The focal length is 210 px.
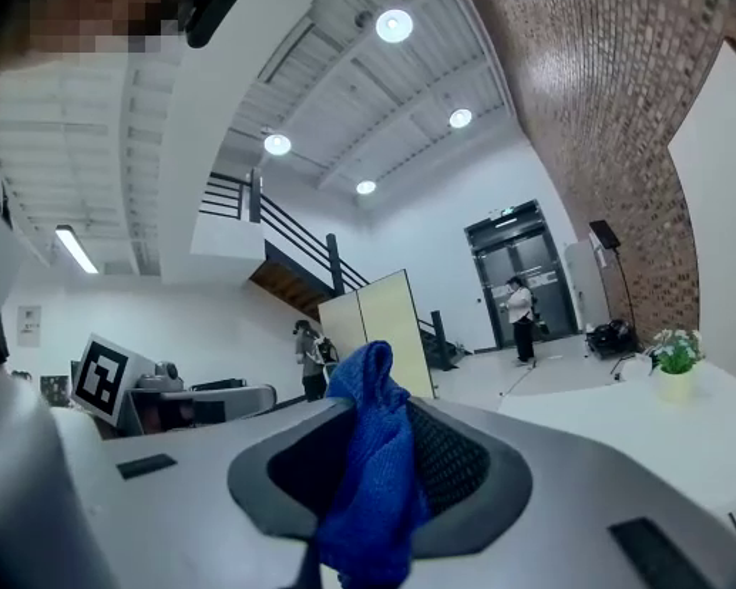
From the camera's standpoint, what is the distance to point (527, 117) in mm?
3013

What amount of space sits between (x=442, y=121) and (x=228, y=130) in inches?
206.57

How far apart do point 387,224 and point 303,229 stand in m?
3.35

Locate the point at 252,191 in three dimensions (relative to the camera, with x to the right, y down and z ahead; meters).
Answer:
(-1.999, -1.765, 3.278)

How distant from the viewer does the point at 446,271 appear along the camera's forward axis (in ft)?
17.86

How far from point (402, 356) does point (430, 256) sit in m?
3.81

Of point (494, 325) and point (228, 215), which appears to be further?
point (494, 325)

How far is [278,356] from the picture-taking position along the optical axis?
13.688ft

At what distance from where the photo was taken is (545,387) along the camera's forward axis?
1.99 metres

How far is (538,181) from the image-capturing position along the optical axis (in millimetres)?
3829

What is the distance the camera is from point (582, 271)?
284.3cm

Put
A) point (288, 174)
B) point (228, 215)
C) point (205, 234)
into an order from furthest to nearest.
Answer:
1. point (288, 174)
2. point (228, 215)
3. point (205, 234)

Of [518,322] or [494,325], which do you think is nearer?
[518,322]

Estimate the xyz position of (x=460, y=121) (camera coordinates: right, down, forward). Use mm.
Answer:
(1994, -3866, 3744)

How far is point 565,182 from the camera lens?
2.80m

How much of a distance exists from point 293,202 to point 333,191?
1.73 meters

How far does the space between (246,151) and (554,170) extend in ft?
23.16

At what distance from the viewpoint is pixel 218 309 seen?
3585 millimetres

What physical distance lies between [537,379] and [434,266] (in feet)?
12.72

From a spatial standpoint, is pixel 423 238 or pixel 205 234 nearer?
pixel 205 234

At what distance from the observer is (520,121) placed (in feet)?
11.93

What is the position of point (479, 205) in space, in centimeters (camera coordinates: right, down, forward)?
(280.0, -228.3, 481.7)

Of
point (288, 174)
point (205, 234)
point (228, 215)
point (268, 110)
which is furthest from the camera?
point (288, 174)
